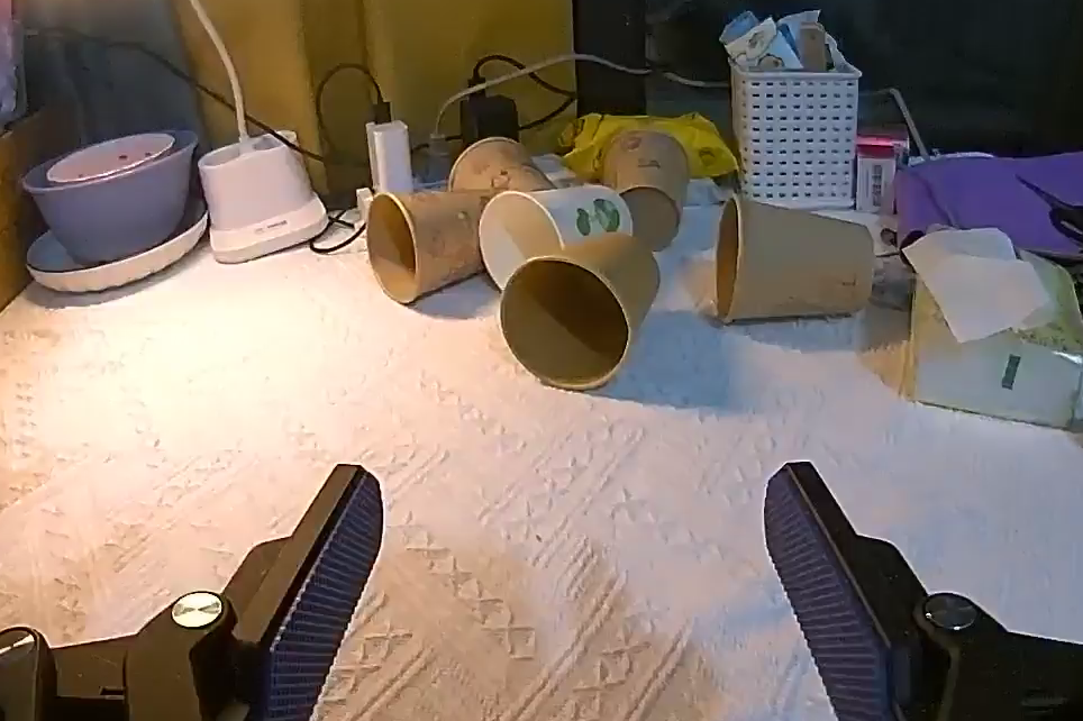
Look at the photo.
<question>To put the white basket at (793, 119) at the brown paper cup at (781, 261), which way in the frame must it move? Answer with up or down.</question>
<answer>down</answer>
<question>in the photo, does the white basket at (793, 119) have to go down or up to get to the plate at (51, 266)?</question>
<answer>down</answer>
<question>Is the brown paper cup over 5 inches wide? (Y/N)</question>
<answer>N</answer>
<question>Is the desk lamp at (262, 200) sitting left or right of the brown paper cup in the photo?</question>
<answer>left</answer>
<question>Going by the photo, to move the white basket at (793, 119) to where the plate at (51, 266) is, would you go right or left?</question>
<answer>left</answer>
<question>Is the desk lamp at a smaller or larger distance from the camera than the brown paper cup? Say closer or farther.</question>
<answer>farther</answer>
